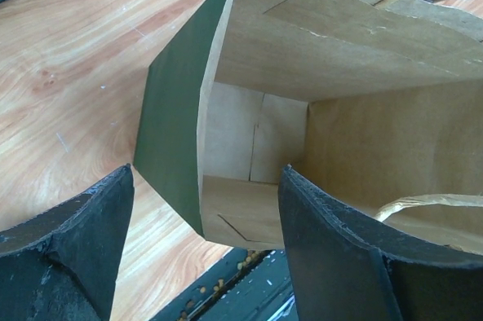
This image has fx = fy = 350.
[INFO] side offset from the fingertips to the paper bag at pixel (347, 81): 12.5 cm right
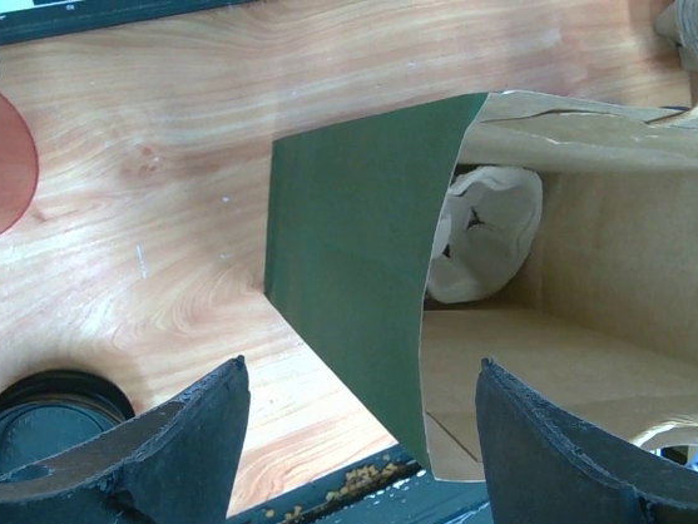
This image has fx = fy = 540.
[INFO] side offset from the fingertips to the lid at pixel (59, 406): 17.8 cm left
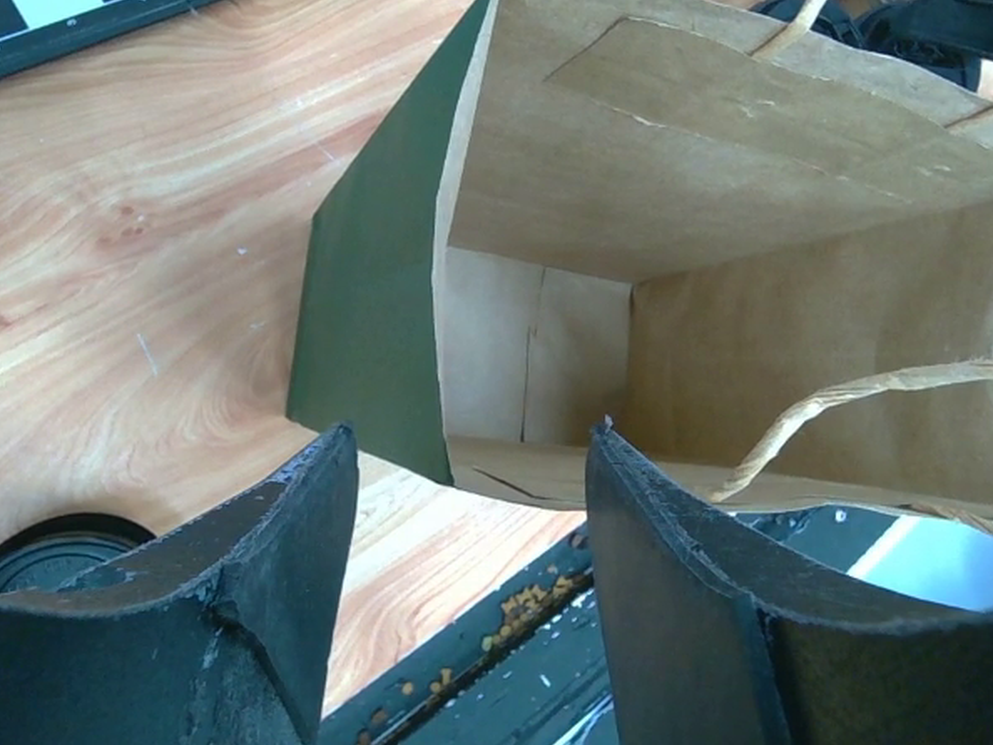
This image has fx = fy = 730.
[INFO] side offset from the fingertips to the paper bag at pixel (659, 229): 8.6 cm right
